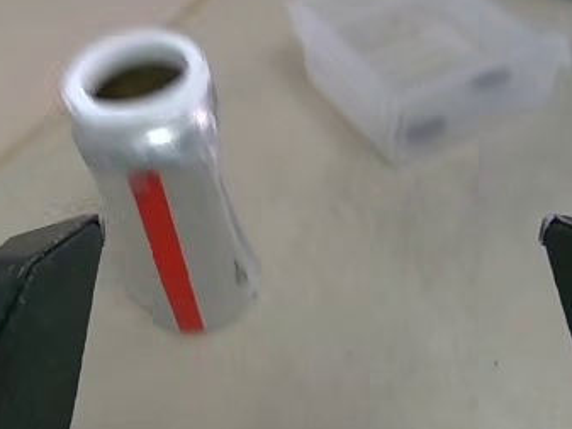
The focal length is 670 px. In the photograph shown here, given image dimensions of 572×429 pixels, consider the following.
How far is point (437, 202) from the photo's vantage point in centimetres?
28.3

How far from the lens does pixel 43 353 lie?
0.076m

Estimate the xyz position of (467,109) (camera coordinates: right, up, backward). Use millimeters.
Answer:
(83, 49, -310)

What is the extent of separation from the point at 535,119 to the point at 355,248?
4.33 inches

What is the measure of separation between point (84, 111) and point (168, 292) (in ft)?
0.239

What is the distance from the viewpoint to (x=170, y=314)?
23.9 cm

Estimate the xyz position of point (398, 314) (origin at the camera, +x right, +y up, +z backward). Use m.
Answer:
(0.041, -0.037, -0.249)

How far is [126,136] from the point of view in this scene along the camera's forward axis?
0.182 m

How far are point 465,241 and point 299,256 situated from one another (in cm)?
6.6

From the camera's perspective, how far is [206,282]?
0.758ft

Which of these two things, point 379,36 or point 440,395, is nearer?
point 440,395

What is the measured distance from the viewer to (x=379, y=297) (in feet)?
0.833

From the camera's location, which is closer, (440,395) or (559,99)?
(440,395)

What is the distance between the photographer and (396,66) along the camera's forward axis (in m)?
0.340

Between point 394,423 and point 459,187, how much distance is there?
0.363ft

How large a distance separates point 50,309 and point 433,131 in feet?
0.830

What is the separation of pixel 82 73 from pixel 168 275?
0.070 m

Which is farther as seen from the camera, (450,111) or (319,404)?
(450,111)

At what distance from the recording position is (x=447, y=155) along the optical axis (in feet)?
0.984

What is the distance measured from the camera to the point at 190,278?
0.741 feet

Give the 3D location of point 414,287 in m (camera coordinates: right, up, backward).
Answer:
(0.049, -0.028, -0.256)
